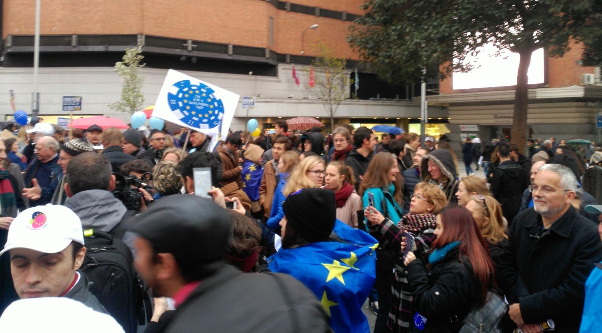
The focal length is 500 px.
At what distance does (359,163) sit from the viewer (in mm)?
7277

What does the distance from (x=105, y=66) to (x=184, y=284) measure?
99.9 feet

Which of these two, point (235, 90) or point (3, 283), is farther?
point (235, 90)

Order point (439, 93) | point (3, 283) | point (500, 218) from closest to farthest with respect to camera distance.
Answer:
1. point (3, 283)
2. point (500, 218)
3. point (439, 93)

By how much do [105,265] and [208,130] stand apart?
12.4 feet

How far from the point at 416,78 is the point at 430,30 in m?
4.01

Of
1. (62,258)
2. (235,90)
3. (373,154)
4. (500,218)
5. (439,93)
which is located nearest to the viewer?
(62,258)

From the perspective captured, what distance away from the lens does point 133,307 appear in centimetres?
290

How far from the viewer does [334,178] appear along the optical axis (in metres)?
5.49

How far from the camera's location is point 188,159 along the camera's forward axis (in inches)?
159

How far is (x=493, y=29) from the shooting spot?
18.7m

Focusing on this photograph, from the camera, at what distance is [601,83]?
1228 inches

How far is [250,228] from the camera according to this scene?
266cm

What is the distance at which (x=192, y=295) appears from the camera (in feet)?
4.72

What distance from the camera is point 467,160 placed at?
25.9 metres

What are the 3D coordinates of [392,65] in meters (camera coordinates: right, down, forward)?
(4.22, -4.63, 22.83)

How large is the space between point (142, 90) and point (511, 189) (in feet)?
83.9

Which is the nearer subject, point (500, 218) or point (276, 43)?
point (500, 218)

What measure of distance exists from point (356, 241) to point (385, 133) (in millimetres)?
7579

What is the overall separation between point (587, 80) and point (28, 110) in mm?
33316

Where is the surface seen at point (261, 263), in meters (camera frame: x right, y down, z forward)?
(-0.24, 0.60, 3.06)

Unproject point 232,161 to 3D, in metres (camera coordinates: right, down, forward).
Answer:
(-1.10, -0.08, 7.99)

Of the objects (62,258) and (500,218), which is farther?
(500,218)
